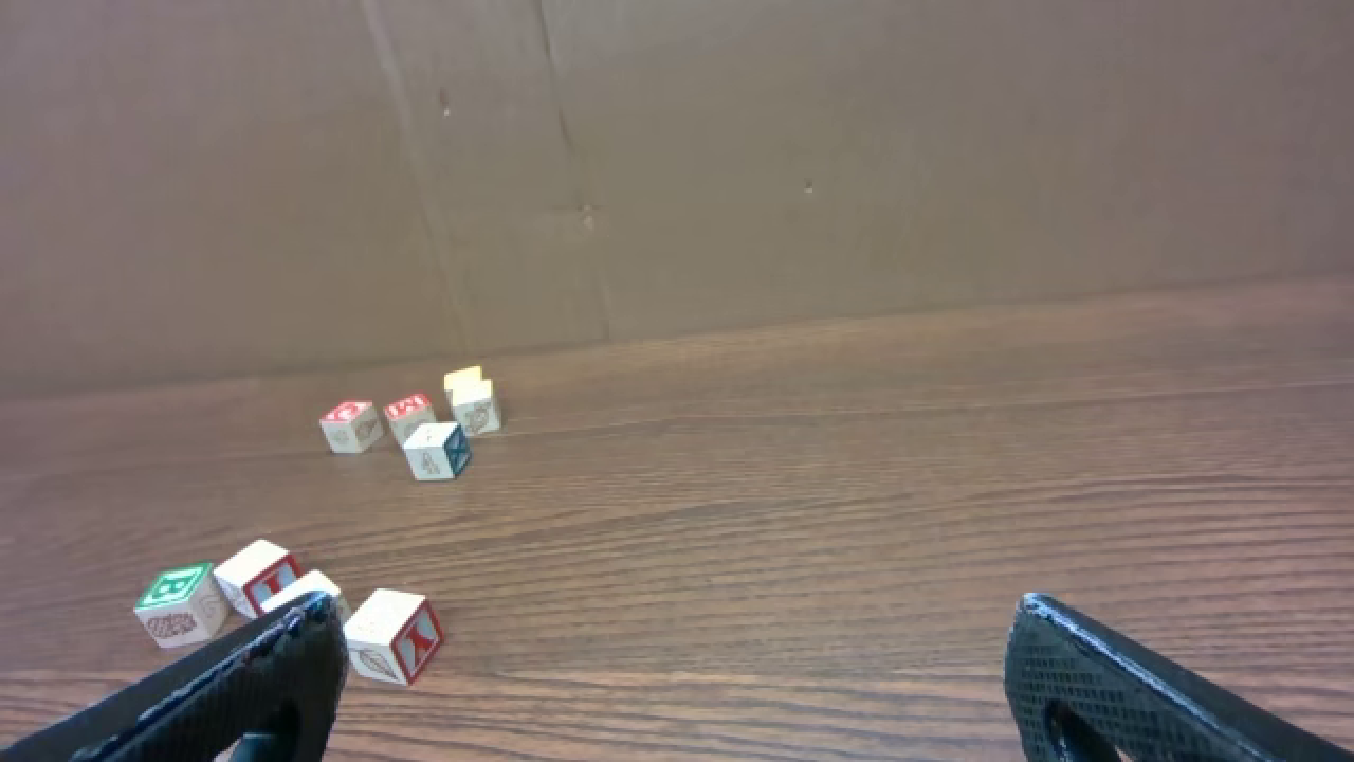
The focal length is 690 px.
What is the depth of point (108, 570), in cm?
44.8
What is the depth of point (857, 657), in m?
0.297
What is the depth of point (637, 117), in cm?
55.8
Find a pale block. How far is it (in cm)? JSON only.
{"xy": [394, 633], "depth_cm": 31.5}
